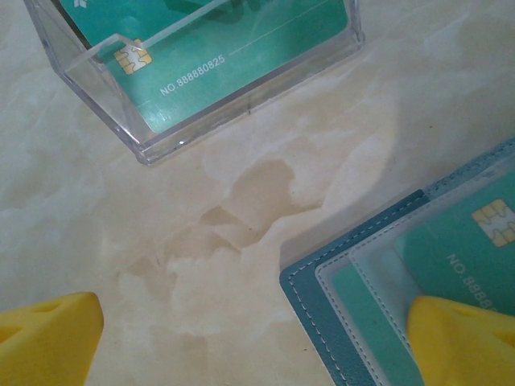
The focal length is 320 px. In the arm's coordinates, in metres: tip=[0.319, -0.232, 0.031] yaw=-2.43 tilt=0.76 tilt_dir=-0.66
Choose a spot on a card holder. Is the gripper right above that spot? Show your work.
Card holder: at (321, 314)
Going straight down, the gripper lands at: (264, 307)
Offset right in the picture ≈ 0.020 m
Offset up in the picture ≈ -0.001 m
Picture right, in the arm's axes = (cos(yaw), sin(yaw)) = (cos(-2.43), sin(-2.43)) = (-0.757, -0.653)
Picture up, in the arm's axes = (-sin(yaw), cos(yaw)) = (0.653, -0.757)
Move = offset right × picture right + offset up × picture up = 0.020 × (-0.757, -0.653) + (-0.001) × (0.653, -0.757) = (-0.016, -0.012) m
Goal = tip + move = (0.319, -0.232) + (-0.016, -0.012) = (0.303, -0.244) m
Distance to move = √((-0.016)² + (-0.012)²) = 0.02000 m
Lined up (within 0.02 m)? 0.02000 ≥ 0.02, so no
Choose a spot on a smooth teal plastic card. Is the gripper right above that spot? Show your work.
Smooth teal plastic card: at (459, 265)
Going straight down, the gripper lands at: (264, 307)
Offset right in the picture ≈ 0.061 m
Offset up in the picture ≈ 0.014 m
Picture right, in the arm's axes = (cos(yaw), sin(yaw)) = (cos(-2.43), sin(-2.43)) = (-0.757, -0.653)
Picture up, in the arm's axes = (-sin(yaw), cos(yaw)) = (0.653, -0.757)
Move = offset right × picture right + offset up × picture up = 0.061 × (-0.757, -0.653) + 0.014 × (0.653, -0.757) = (-0.037, -0.050) m
Goal = tip + move = (0.319, -0.232) + (-0.037, -0.050) = (0.282, -0.282) m
Distance to move = √((-0.037)² + (-0.050)²) = 0.062 m
Lined up (within 0.02 m)? 0.062 ≥ 0.02, so no
